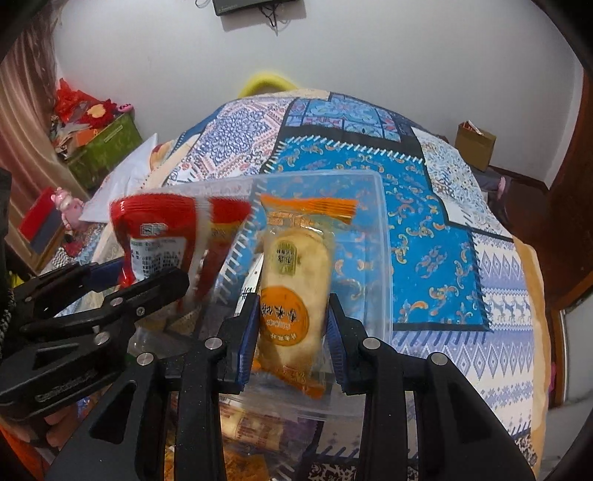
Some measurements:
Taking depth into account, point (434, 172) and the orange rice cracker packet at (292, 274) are thirty centimetres apart.
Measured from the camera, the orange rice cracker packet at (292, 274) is ten centimetres away.
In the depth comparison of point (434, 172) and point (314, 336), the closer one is point (314, 336).
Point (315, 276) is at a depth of ten centimetres.
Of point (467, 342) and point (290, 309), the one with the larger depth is point (467, 342).
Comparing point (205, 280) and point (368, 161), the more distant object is point (368, 161).
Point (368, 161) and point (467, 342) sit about twenty-five centimetres from each other.
